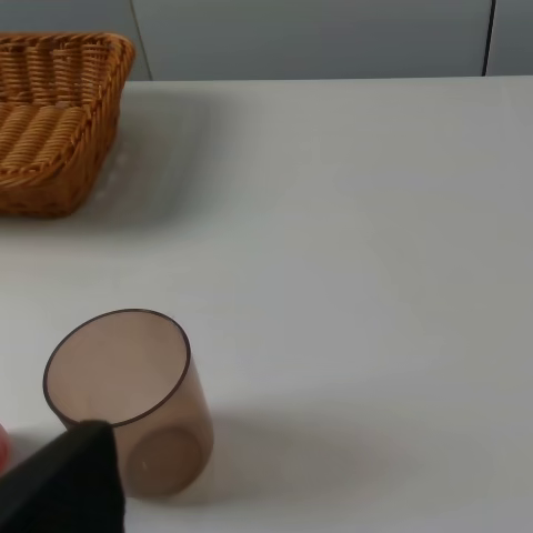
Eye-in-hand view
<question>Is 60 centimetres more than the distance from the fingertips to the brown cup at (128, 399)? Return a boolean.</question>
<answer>True</answer>
